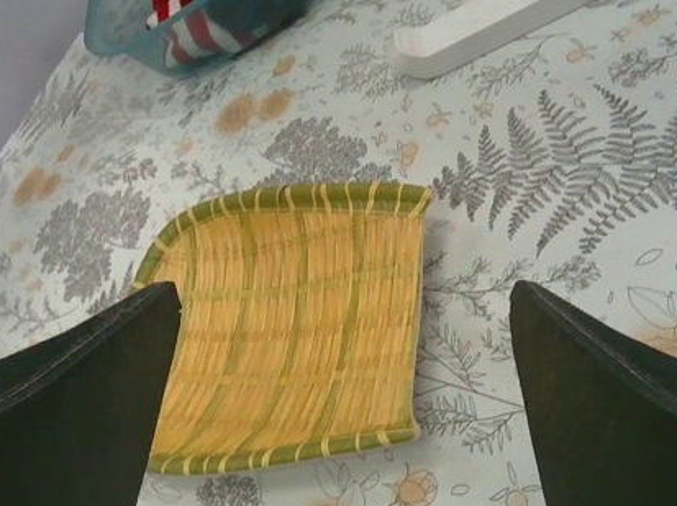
<question>Could you tell me how far apart the spot at <364, 269> and the spot at <263, 418> really are? Give it in cm.</question>
<answer>about 9.3 cm</answer>
<question>What's the distance to the spot at <364, 269> from the camera position? Give it in cm.</question>
<answer>about 33.9 cm</answer>
<question>How far is the spot at <263, 418> from me, looking through this camera? Give it in cm.</question>
<answer>about 33.9 cm</answer>
<question>Let me know how far beyond the spot at <530, 352> the spot at <10, 69> sits along the viewing direction. Give it in cm.</question>
<answer>about 62.1 cm</answer>
